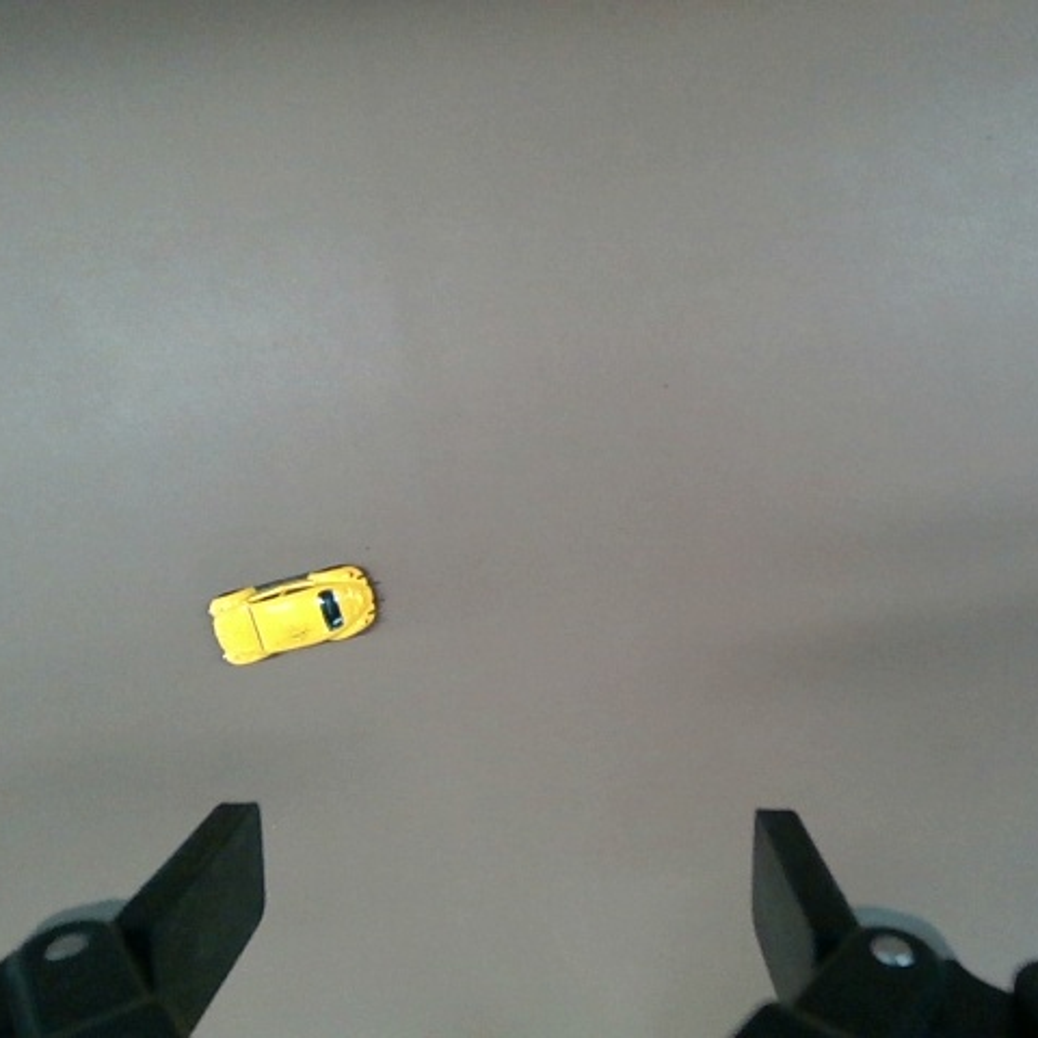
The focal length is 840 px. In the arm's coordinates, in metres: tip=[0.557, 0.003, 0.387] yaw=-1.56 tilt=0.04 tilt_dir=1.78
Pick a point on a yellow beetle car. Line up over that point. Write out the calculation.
Yellow beetle car: pixel (321, 606)
Where the gripper would land: (568, 540)
Error right in the picture ≈ -0.156 m
Error up in the picture ≈ -0.036 m
Picture right, in the arm's axes = (cos(yaw), sin(yaw)) = (cos(-1.56), sin(-1.56)) = (0.011, -1.000)
Picture up, in the arm's axes = (-sin(yaw), cos(yaw)) = (1.000, 0.011)
Move = error right × picture right + error up × picture up = -0.156 × (0.011, -1.000) + (-0.036) × (1.000, 0.011) = (-0.038, 0.156) m
Target = tip + move = (0.557, 0.003) + (-0.038, 0.156) = (0.519, 0.159) m
Length of the move = √((-0.038)² + 0.156²) = 0.161 m
Lined up before the move (within 0.02 m)? 0.161 ≥ 0.02, so no
